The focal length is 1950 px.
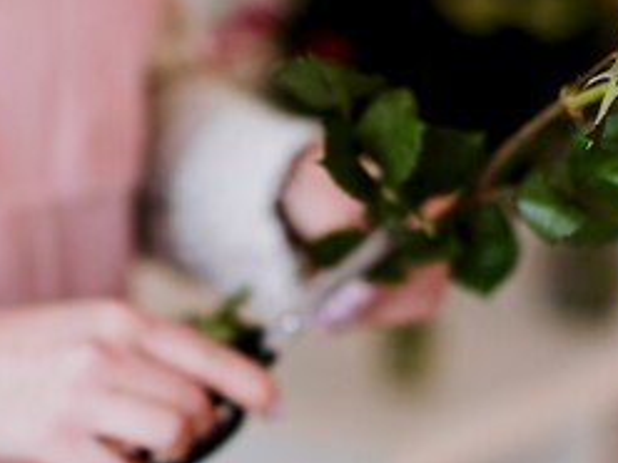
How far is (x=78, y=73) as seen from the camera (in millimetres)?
968

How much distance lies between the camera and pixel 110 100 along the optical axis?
1.00 m

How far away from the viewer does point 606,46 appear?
1.94 meters

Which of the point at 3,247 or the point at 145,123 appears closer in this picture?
the point at 3,247

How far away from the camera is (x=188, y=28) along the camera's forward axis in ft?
3.94

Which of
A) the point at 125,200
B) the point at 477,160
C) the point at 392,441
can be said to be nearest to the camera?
the point at 477,160

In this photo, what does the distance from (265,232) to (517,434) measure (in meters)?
0.84

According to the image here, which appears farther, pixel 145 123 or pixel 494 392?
pixel 494 392

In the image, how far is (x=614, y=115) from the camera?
63 cm

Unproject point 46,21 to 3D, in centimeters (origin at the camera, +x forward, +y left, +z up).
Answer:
(94, 13, 10)

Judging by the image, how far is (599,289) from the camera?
2.08 metres

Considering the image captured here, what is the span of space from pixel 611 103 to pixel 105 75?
16.8 inches

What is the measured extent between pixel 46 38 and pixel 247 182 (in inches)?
6.6

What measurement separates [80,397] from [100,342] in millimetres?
25

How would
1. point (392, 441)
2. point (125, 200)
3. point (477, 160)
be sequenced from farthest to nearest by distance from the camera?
point (392, 441), point (125, 200), point (477, 160)

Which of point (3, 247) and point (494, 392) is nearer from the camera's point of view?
point (3, 247)

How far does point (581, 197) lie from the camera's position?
0.75 metres

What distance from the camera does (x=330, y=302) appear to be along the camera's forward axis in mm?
915

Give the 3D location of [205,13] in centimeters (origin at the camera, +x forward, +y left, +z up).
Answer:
(192, 10, 22)

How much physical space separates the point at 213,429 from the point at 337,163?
0.14m

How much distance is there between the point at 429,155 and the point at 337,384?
1039mm

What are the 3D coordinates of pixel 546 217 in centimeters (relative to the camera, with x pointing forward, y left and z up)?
(76, -9, 1)

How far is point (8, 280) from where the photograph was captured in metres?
0.94
